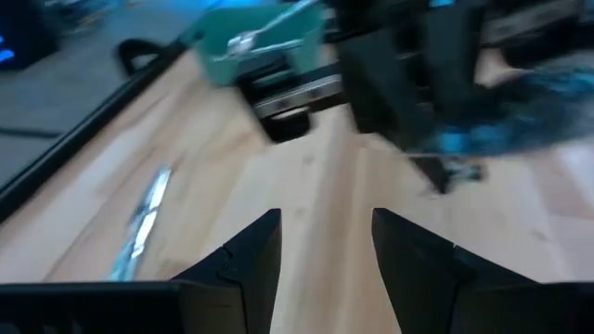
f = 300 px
Looking at this photo, what's the depth of the point at (179, 108), in inches? -> 17.7 in
Distance between the point at (69, 22) and the point at (135, 142) please
Answer in inches. -> 150.4 in
Checking: how far is the point at (69, 22) from my camera right now, in inches? -> 123.1 in
Could you estimate how far the point at (395, 124) is from the camera, in inches? -> 5.7 in
If you stretched a string from the point at (179, 108) straight to the point at (329, 87), how long would it be, in inches? -> 13.5 in
